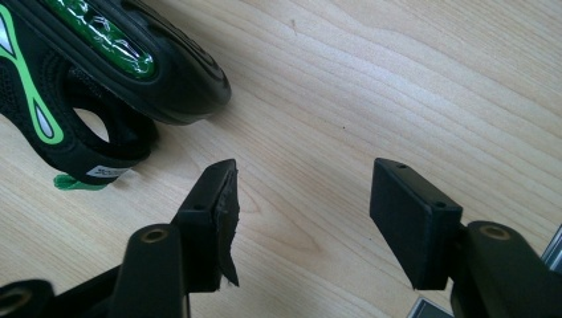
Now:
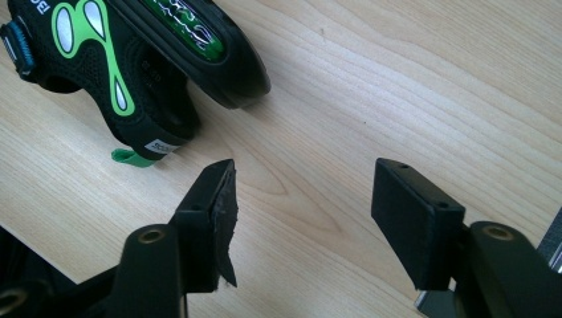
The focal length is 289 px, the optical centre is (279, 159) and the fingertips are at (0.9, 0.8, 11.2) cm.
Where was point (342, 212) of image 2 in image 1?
[321, 229]
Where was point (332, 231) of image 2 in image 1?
[310, 250]
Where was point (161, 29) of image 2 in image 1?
[76, 44]
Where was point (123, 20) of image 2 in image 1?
[34, 32]
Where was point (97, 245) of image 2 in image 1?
[59, 274]
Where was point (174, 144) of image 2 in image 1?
[122, 167]
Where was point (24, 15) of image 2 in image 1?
out of view
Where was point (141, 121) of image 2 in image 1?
[74, 148]
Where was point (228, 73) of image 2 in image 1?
[165, 91]
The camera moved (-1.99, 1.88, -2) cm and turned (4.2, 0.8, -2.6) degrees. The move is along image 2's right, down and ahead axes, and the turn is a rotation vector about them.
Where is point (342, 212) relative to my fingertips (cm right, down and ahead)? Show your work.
Match in image 1: (321, 229)
Lens distortion: small
Without the rotation = (321, 229) rotated by (-4.2, -0.8, 2.6) degrees = (314, 254)
Disparity in y = 254 − 212 = 42 px
Pixels from centre = 254 − 159 = 95 px
Depth = (focal length × move down − pixels from centre × move ahead) ÷ disparity = (289 × 1.88 − 95 × (-2)) ÷ 42 = (543.32 − (-190)) ÷ 42 = 733.32 ÷ 42 = 17.5 cm
Right of the camera = (x − centre x) × depth ÷ focal length = (342 − 279) × 17.5 ÷ 289 = 3.8 cm
Down from the camera = (y − centre y) × depth ÷ focal length = (212 − 159) × 17.5 ÷ 289 = 3.2 cm
From the fingertips = (right, down, depth) − fingertips = (3.8, 3.2, 17.5) − (0.9, 0.8, 11.2) = (2.9, 2.4, 6.3) cm
Between the fingers? no
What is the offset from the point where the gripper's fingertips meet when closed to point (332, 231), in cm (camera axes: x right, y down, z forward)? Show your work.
Match in image 1: (310, 250)
Lens distortion: small
Without the rotation = (310, 250) rotated by (-4.2, -0.8, 2.6) degrees = (302, 275)
Disparity in y = 275 − 231 = 44 px
Pixels from centre = 275 − 159 = 116 px
Depth = (focal length × move down − pixels from centre × move ahead) ÷ disparity = (289 × 1.88 − 116 × (-2)) ÷ 44 = (543.32 − (-232)) ÷ 44 = 775.32 ÷ 44 = 17.6 cm
Right of the camera = (x − centre x) × depth ÷ focal length = (332 − 279) × 17.6 ÷ 289 = 3.2 cm
Down from the camera = (y − centre y) × depth ÷ focal length = (231 − 159) × 17.6 ÷ 289 = 4.4 cm
From the fingertips = (right, down, depth) − fingertips = (3.2, 4.4, 17.6) − (0.9, 0.8, 11.2) = (2.3, 3.6, 6.4) cm
Between the fingers? no
